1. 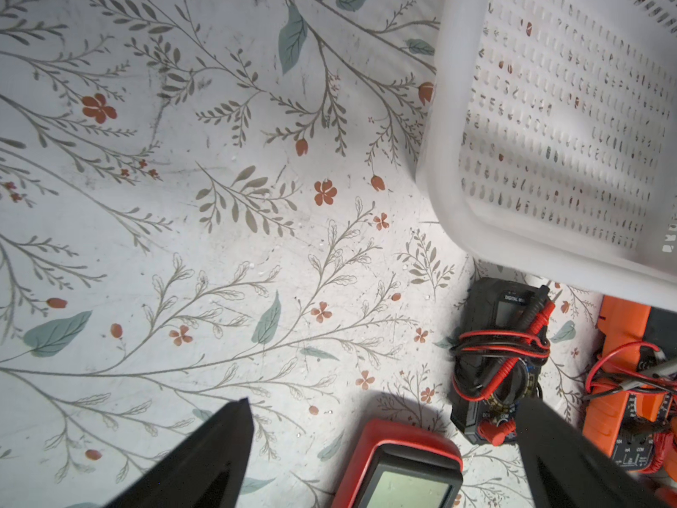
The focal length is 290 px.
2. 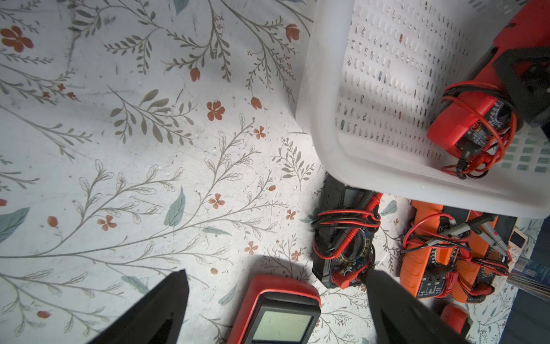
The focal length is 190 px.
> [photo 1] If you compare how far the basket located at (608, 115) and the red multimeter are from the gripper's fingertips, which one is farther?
basket
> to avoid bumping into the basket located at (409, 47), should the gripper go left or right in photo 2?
left
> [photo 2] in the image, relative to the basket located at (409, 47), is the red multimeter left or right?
left
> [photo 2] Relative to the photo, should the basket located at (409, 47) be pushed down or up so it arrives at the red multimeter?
down
